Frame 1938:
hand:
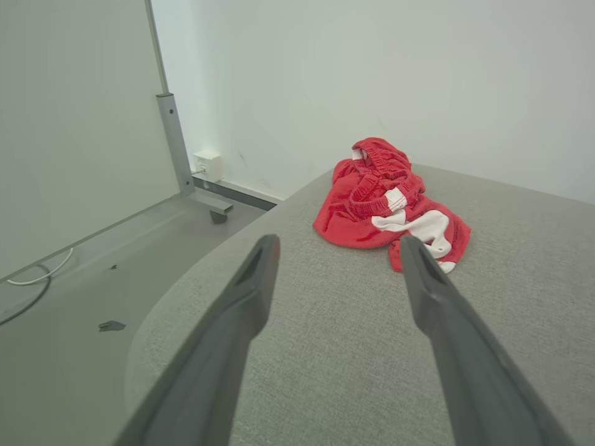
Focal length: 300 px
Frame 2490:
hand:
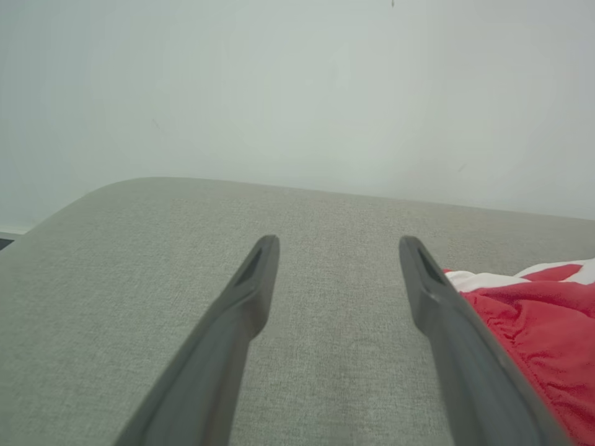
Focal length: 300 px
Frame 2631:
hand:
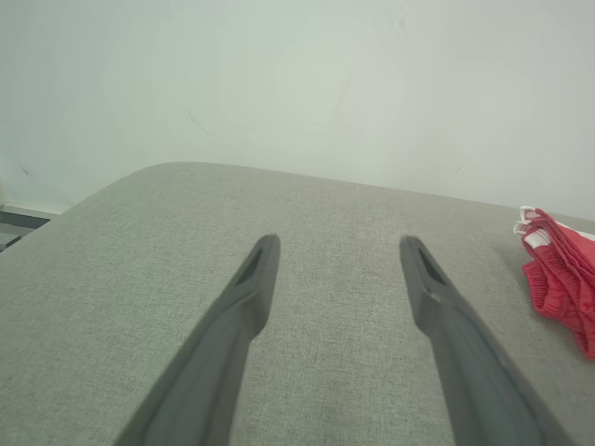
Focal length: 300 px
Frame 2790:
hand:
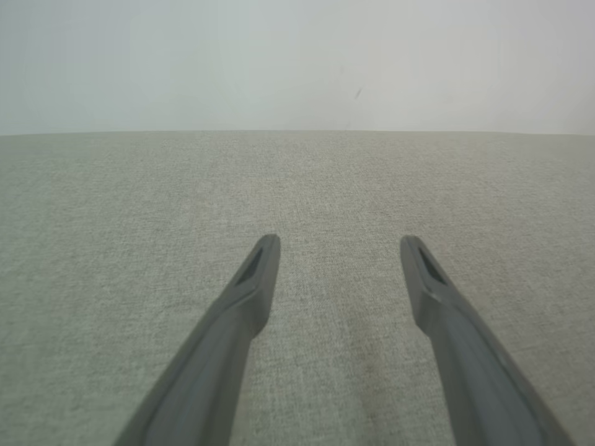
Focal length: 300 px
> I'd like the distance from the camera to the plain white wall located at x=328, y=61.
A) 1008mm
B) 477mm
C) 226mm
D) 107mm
B
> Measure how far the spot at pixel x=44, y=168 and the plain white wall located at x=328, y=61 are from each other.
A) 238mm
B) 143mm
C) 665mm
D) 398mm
D
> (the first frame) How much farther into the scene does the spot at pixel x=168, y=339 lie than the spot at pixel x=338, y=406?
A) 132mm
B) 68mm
B
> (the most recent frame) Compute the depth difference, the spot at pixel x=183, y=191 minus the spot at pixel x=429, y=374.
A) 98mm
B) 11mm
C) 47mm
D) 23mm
A
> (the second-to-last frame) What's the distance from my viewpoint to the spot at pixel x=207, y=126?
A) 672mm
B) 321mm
A
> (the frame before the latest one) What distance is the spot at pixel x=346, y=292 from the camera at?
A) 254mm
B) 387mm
A
